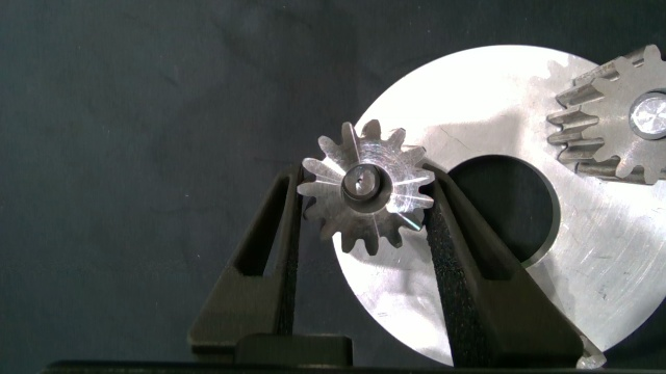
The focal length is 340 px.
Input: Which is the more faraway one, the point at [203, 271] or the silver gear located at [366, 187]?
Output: the point at [203, 271]
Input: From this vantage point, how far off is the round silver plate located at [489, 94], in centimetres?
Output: 13 cm
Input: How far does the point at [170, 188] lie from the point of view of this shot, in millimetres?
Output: 176 mm
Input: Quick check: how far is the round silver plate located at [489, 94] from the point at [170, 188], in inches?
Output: 6 in
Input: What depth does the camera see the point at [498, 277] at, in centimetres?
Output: 8 cm
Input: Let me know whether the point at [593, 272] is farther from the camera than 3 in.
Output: yes
